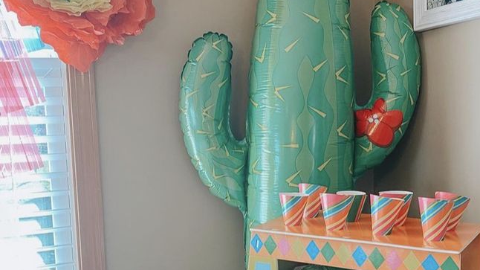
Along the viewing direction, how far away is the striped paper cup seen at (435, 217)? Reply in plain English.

Roughly 1.46 metres from the viewpoint.

